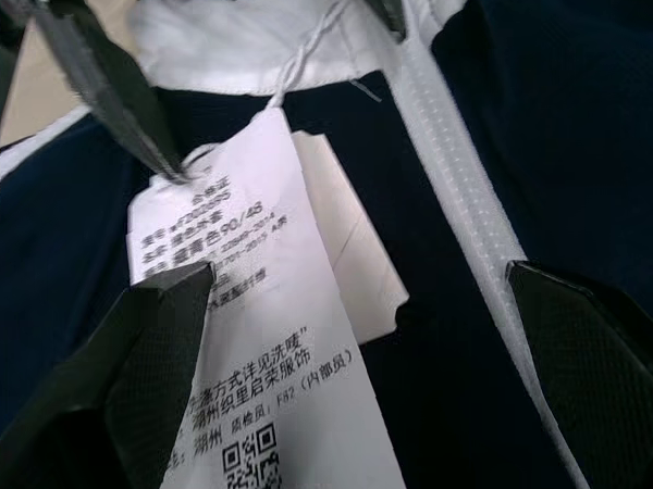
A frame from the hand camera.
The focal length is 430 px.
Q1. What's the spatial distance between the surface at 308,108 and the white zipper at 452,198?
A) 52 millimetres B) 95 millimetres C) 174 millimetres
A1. A)

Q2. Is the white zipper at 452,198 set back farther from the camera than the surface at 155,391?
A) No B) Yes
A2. B)

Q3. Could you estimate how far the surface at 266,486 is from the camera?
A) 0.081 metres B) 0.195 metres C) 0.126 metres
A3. A)

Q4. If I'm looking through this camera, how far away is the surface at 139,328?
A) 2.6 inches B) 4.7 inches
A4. A)

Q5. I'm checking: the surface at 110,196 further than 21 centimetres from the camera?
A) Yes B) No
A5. B)

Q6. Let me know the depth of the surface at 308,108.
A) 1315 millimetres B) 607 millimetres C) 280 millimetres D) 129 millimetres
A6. D)

